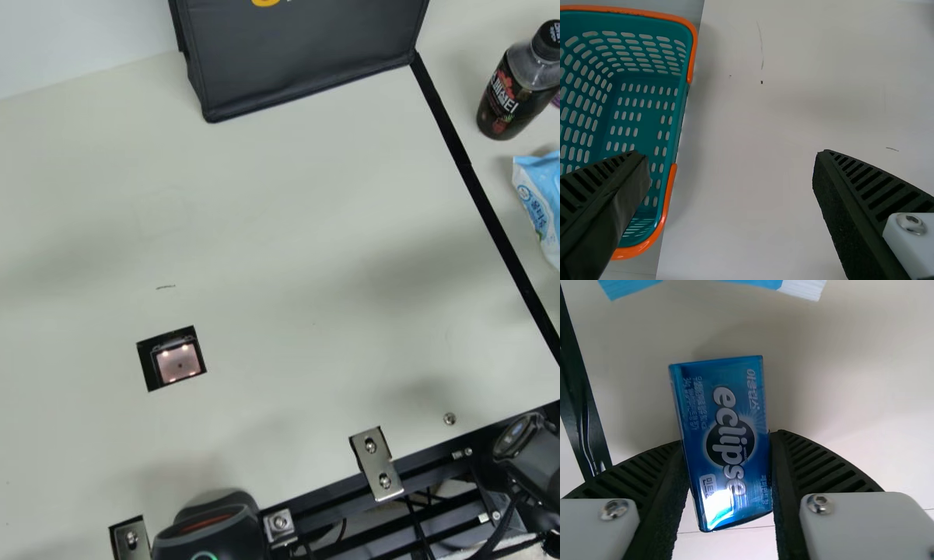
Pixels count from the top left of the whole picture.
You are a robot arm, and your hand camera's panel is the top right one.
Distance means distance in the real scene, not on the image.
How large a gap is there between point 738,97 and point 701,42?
0.429ft

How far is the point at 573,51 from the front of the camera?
42.2cm

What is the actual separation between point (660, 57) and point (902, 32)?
1.646 feet

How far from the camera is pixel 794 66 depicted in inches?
16.77

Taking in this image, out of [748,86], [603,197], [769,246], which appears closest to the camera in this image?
[603,197]

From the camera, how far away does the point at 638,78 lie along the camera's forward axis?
554 mm

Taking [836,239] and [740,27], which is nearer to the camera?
[836,239]

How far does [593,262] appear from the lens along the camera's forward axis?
0.071 m

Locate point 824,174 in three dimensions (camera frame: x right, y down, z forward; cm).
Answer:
(3.4, 1.7, 9.9)

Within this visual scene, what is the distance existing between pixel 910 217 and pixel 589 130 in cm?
55.9

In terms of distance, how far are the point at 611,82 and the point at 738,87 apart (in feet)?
1.064

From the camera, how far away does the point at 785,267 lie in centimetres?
34.4

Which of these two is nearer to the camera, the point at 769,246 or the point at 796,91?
the point at 769,246

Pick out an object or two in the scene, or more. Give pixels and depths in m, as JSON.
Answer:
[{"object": "teal basket", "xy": [677, 134], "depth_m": 0.334}]

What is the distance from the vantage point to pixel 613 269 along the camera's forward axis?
1.230ft

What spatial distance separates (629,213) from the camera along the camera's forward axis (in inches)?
3.64

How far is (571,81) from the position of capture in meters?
0.425

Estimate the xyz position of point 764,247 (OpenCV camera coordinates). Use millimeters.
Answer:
(27, 172, 350)
